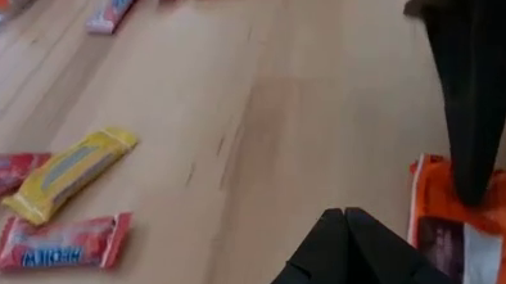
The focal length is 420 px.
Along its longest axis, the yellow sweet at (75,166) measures 61 mm.
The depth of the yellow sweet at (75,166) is 201 mm.
